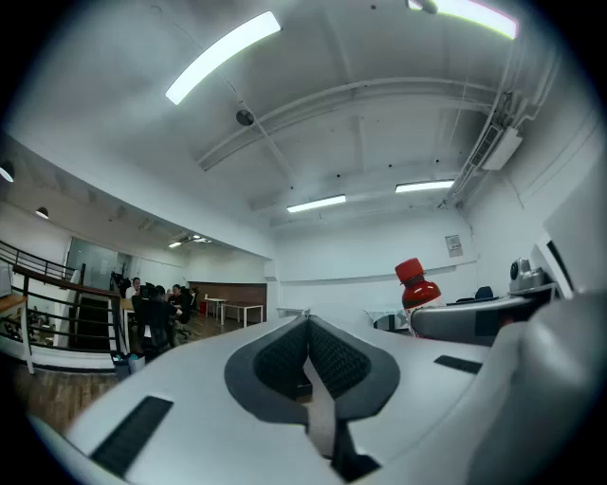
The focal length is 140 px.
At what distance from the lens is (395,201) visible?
140.29 inches

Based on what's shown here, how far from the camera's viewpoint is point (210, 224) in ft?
8.81

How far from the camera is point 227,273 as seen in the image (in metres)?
5.62

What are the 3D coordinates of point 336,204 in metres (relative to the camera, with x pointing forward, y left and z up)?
(4.038, -0.873, 1.165)

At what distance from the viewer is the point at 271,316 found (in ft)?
14.38

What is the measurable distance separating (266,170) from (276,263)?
2.96 metres

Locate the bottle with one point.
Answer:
(415,284)

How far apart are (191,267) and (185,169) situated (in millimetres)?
6392

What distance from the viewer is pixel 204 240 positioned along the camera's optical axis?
15.540 feet

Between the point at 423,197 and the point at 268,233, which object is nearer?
the point at 423,197

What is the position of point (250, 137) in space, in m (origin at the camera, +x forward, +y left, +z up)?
(2.138, 0.995, 1.918)

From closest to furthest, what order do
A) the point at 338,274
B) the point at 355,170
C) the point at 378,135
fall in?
the point at 378,135 → the point at 355,170 → the point at 338,274

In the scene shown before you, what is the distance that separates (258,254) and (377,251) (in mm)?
3414

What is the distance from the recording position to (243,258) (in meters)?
5.51

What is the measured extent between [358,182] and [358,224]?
1.34 metres

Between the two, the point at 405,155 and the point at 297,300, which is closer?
the point at 405,155

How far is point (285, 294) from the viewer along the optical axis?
4546 millimetres

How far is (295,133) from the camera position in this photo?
2.13m
